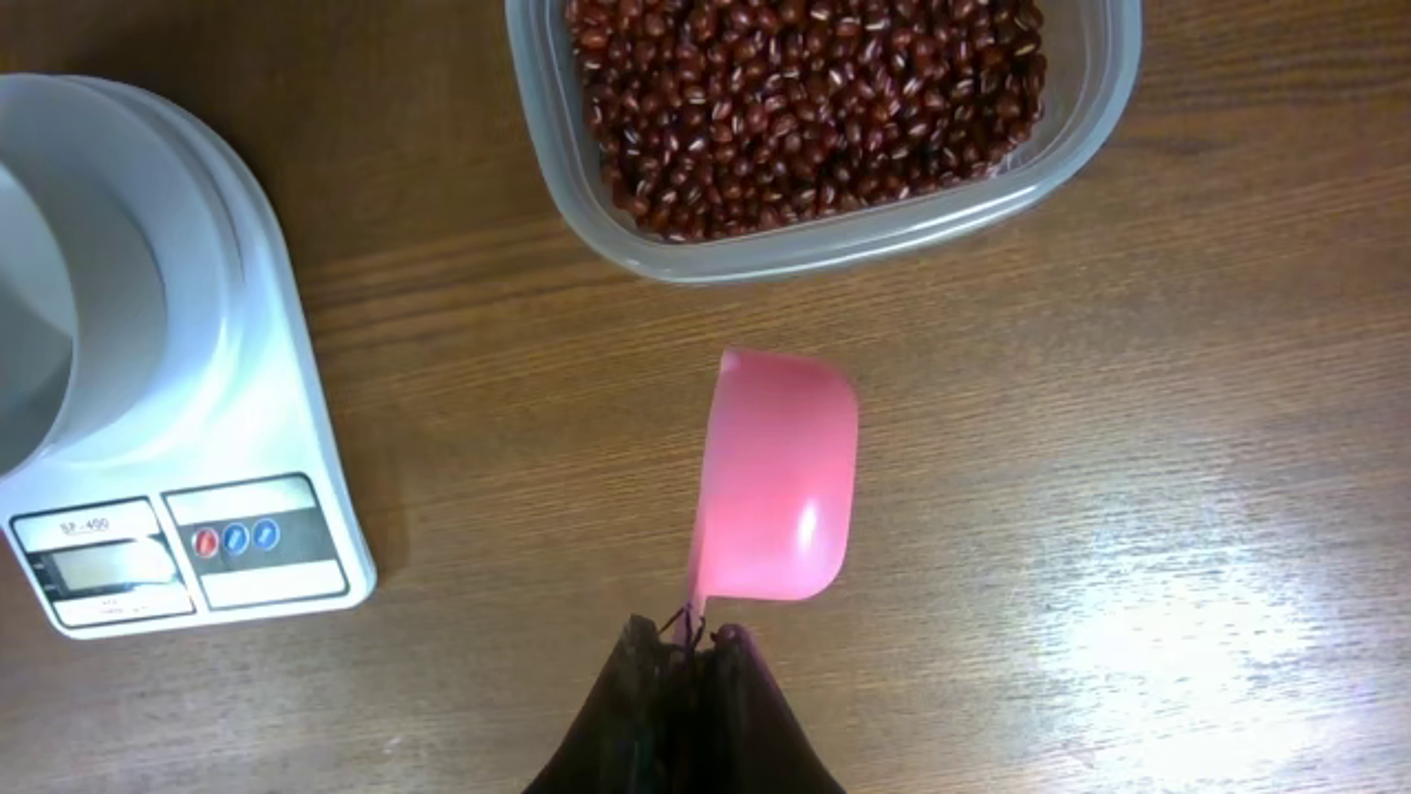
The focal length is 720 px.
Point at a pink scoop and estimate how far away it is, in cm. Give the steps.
Position in the image: (781, 433)
Edge pixels: (762, 598), (792, 357)
Apparent size = √((792 - 762)² + (598 - 357)²) = 243 px
Actual size ≈ 3.7 cm
Depth = focal length × actual size / apparent size = 720 × 3.7 / 243 = 11.0 cm
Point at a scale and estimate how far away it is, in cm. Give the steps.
Position in the image: (179, 517)
Edge pixels: (132, 87), (197, 626)
Apparent size = √((197 - 132)² + (626 - 87)²) = 543 px
Actual size ≈ 21.9 cm
Depth = focal length × actual size / apparent size = 720 × 21.9 / 543 = 29.0 cm
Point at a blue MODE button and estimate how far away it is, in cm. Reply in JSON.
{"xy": [267, 530], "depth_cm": 29.1}
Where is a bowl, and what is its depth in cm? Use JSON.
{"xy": [1090, 100], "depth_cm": 18.5}
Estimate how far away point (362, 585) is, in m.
0.295
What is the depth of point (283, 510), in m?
0.287
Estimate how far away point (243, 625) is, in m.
0.322
